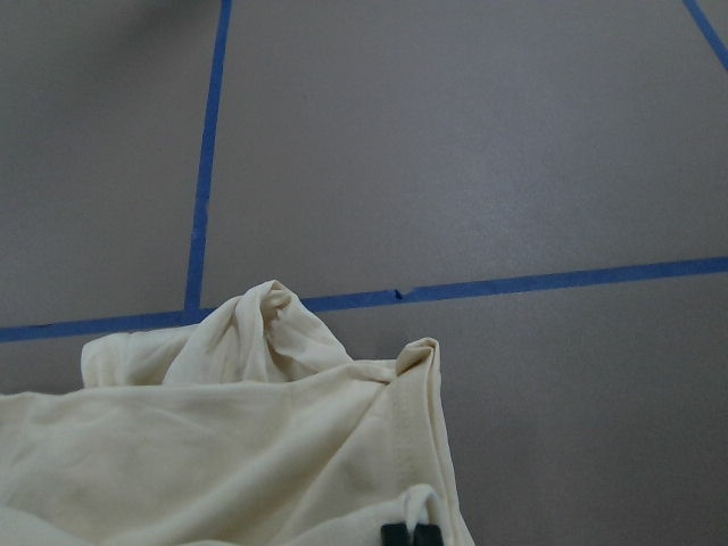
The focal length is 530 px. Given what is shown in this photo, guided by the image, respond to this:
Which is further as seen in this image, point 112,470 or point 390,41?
point 390,41

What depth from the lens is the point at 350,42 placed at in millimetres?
446

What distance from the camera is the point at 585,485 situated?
0.840ft

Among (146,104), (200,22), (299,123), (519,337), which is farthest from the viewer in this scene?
(200,22)

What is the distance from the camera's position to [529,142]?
0.372 m

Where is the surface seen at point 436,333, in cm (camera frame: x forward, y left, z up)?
(30.3, -4.1, -3.6)

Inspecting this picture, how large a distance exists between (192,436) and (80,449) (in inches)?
2.21

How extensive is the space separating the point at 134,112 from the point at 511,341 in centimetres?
34.1

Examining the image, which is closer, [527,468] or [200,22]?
[527,468]

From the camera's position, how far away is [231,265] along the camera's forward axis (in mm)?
339

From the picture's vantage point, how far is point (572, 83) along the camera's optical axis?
0.398 m

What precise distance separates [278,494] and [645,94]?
0.368 m

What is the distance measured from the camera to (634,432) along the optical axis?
267 millimetres

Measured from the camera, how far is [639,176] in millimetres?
349

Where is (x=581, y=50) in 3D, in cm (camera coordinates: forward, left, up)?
(41.7, -17.2, 17.5)

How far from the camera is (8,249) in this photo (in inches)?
14.20

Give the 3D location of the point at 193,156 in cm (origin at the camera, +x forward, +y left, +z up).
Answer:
(39.2, 12.8, 8.6)

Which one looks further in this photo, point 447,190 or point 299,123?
point 299,123

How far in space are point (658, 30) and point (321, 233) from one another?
324 millimetres

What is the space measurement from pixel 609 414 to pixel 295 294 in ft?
0.614

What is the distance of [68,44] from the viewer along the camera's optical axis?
0.478 metres

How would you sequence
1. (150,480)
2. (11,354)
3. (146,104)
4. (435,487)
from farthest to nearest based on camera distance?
(146,104) → (11,354) → (150,480) → (435,487)

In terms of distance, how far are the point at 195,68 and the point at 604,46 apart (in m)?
0.335
